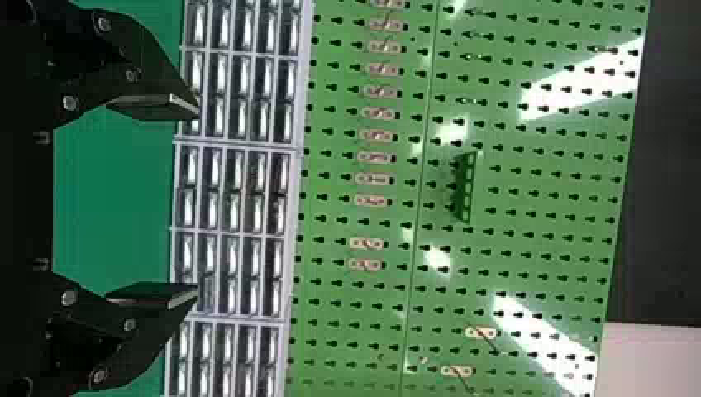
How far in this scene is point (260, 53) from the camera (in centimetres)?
65.2

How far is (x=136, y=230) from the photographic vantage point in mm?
567

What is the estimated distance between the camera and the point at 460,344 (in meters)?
0.861

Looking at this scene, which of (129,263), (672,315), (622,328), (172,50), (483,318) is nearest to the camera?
(129,263)

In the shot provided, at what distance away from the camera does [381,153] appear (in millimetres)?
823

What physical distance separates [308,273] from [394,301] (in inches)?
8.45

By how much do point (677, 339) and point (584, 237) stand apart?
56.7 centimetres

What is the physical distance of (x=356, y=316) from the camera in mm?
848

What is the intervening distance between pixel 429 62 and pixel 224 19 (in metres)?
0.442

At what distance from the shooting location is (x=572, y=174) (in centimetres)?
85.3

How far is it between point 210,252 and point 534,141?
29.61 inches

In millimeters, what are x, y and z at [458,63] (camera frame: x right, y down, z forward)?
(244, -317, 815)

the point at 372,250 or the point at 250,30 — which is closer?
the point at 250,30

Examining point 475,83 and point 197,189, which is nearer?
point 197,189

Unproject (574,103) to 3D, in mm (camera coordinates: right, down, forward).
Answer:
(523, -232, 832)

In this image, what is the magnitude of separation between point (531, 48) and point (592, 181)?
34.6 centimetres

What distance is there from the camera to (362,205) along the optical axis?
2.723ft

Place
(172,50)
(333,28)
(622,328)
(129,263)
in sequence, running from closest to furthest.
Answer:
(129,263) → (172,50) → (333,28) → (622,328)

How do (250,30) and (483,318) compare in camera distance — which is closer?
(250,30)

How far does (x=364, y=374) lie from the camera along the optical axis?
85.8 centimetres

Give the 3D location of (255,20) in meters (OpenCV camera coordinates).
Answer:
(-0.174, -0.327, 0.640)

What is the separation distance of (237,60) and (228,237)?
32.8 centimetres

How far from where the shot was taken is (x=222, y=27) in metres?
0.644
